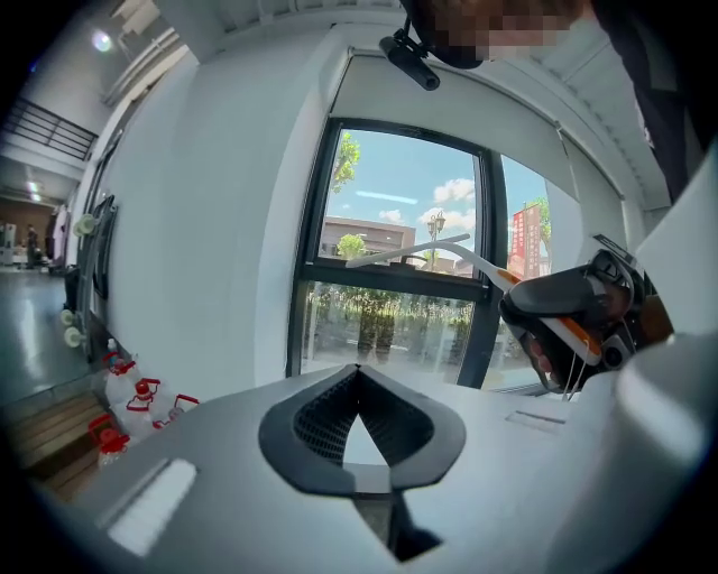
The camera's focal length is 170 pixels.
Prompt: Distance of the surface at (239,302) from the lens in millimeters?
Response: 412

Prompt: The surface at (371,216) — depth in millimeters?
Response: 712

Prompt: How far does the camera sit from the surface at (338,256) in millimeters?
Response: 720

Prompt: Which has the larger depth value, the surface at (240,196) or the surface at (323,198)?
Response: surface at (323,198)

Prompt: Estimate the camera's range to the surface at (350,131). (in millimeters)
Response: 681

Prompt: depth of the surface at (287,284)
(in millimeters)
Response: 606

